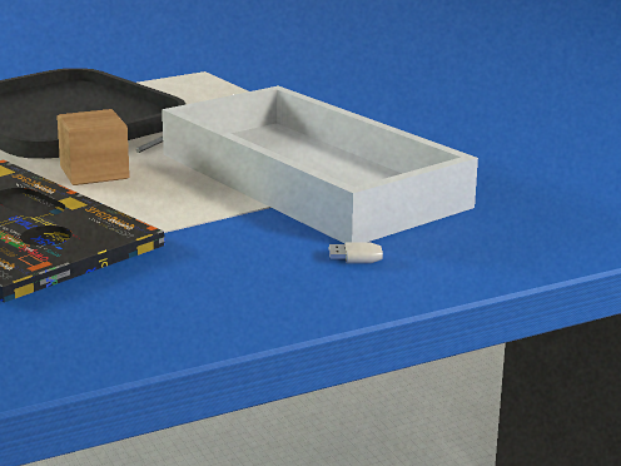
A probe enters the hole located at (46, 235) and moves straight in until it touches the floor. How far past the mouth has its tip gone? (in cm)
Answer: 0.5 centimeters
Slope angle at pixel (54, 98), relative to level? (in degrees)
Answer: 0 deg
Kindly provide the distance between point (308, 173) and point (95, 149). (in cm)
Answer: 15.3 centimeters
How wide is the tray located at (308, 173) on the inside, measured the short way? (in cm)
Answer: 8.7 centimeters
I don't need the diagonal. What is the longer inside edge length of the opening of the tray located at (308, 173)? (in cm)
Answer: 18.7 centimeters
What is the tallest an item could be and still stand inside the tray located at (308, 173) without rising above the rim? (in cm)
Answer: 2.6 centimeters
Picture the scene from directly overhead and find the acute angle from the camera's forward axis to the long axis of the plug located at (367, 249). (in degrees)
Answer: 87 deg
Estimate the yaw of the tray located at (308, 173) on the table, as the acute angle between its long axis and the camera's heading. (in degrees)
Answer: 39 deg
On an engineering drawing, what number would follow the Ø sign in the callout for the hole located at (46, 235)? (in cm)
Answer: 2.9 centimeters
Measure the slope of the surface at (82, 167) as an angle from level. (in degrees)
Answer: 90 deg
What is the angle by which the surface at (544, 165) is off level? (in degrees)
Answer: 0 deg
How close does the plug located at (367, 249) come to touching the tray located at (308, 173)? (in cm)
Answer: 0.7 centimeters
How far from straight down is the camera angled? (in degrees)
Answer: 67 deg
